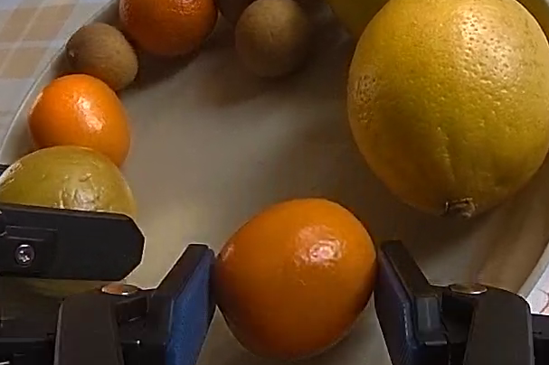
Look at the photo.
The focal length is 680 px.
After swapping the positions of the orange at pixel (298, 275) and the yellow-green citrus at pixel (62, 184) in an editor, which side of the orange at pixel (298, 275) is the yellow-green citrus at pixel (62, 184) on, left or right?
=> right
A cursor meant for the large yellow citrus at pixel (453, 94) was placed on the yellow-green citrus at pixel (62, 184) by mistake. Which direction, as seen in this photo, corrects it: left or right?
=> right
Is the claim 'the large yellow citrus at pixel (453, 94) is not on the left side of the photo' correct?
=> yes
